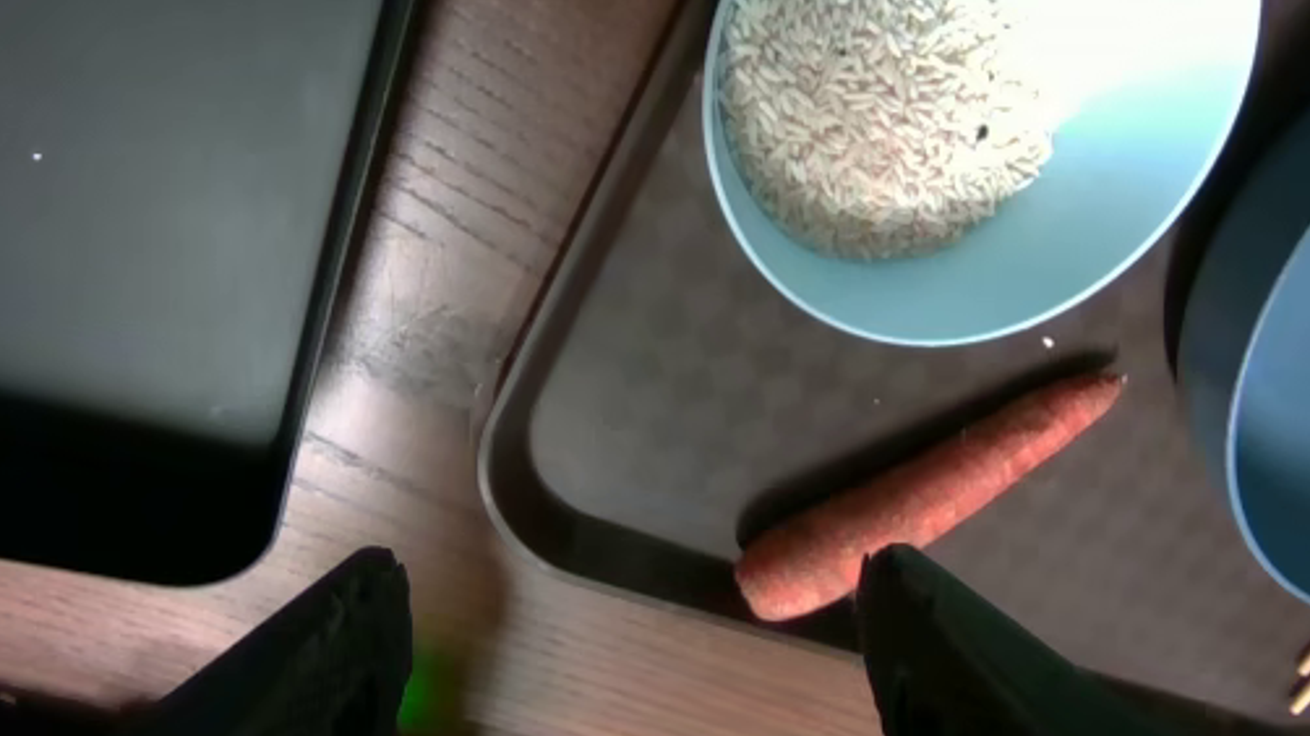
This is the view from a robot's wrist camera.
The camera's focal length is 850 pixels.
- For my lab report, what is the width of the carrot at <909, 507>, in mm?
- 22 mm
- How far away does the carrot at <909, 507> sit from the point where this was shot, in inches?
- 9.9 in
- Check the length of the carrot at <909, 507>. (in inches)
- 5.0 in
